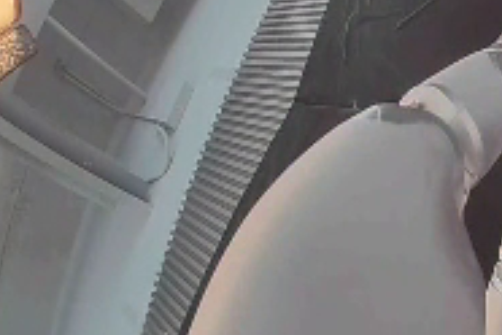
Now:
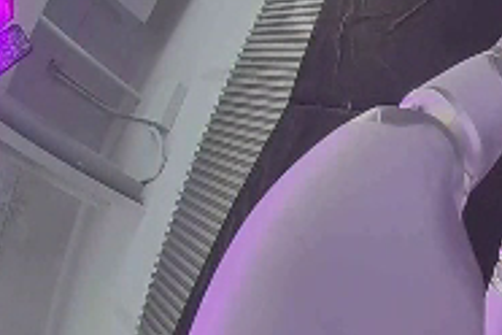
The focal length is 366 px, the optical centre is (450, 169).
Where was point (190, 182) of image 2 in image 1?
[196, 181]
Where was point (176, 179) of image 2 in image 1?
[182, 178]
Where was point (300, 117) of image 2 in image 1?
[306, 116]
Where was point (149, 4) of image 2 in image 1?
[155, 4]
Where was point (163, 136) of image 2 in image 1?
[169, 135]
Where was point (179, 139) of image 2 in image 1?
[185, 138]
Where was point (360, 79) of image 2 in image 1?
[365, 78]
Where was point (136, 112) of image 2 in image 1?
[142, 111]
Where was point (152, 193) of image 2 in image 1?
[158, 192]
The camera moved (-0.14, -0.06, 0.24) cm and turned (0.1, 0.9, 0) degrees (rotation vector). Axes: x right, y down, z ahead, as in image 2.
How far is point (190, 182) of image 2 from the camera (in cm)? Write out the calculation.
Same point in image 1: (196, 181)
Lens distortion: too large to triangulate
Depth ≈ 136.3 cm
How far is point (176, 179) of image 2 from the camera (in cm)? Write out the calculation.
Same point in image 1: (182, 178)
Lens distortion: too large to triangulate
Depth ≈ 136.9 cm
